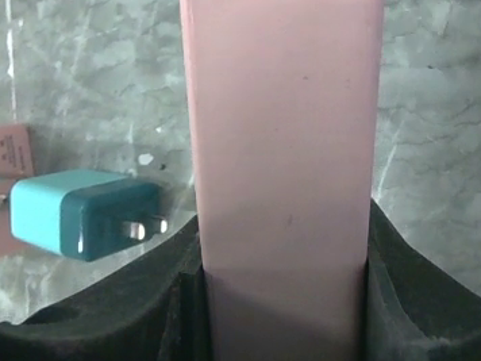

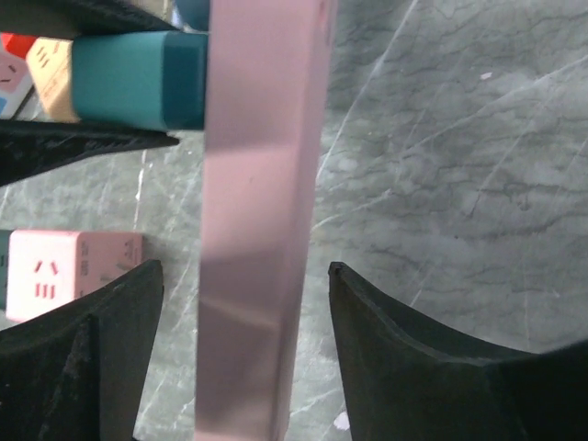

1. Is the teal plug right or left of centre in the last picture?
left
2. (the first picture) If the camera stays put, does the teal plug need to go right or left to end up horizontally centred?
right
